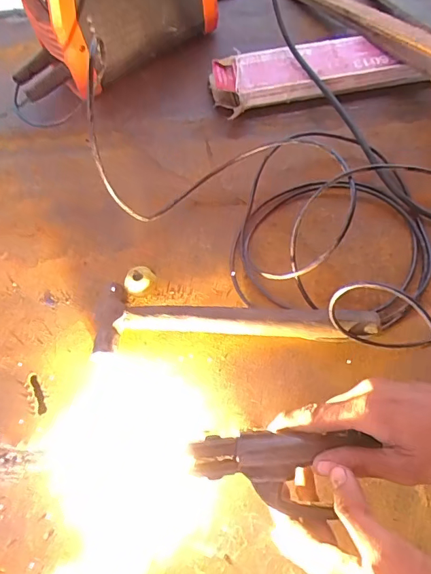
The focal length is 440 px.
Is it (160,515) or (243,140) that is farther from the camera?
(243,140)

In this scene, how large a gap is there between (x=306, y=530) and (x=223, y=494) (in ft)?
0.311

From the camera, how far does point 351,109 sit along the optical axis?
1.971 ft

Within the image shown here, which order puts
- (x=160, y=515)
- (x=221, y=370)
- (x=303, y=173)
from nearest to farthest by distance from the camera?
(x=160, y=515), (x=221, y=370), (x=303, y=173)

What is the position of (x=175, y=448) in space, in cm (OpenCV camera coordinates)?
(-3.8, 15.4, 42.1)

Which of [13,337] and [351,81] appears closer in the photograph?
[13,337]

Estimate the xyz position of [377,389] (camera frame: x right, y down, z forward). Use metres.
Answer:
(0.117, 0.074, 0.321)

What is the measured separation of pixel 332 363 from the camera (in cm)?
44.7

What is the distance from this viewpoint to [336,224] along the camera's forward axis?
526 mm

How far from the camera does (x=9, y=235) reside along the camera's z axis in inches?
21.22

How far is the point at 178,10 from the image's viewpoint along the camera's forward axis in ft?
2.045

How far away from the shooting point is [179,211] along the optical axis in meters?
0.547

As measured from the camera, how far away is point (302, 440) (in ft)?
1.098

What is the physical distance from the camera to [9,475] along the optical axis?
1.344 ft

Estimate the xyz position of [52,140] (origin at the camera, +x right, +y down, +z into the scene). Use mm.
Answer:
(-224, -201, 610)

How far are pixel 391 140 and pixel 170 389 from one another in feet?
1.380

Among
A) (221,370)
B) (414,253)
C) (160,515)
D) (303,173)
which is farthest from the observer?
(303,173)

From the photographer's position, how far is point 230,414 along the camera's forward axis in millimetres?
430

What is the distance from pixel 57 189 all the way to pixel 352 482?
18.56 inches

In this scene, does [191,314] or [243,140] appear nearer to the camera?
[191,314]

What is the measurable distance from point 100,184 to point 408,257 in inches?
14.90

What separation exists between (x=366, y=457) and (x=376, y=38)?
0.559 metres

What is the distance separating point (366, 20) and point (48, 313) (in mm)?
571
